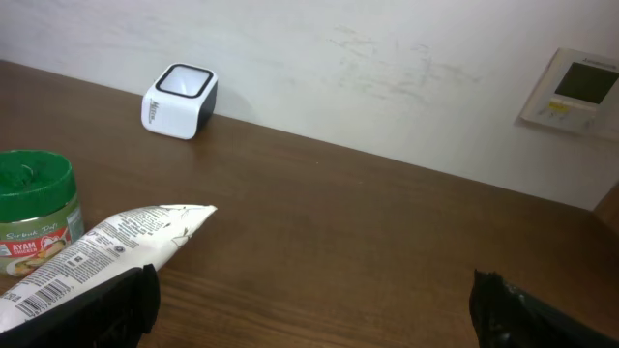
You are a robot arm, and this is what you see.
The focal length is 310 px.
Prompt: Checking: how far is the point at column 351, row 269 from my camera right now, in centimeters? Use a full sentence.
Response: Along the camera's viewing axis, the point at column 351, row 269 is 34.7 cm out.

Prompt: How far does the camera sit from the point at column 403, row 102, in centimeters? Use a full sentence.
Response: Relative to the camera, the point at column 403, row 102 sits at a depth of 58.6 cm.

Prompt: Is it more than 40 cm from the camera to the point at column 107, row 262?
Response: No

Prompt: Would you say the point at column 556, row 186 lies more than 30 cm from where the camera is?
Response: Yes

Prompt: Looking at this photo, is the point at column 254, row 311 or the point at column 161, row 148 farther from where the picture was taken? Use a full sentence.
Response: Between the point at column 161, row 148 and the point at column 254, row 311, the one that lies farther from the camera is the point at column 161, row 148.

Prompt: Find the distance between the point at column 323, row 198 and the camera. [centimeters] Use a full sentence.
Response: The range from the camera to the point at column 323, row 198 is 45.9 cm.

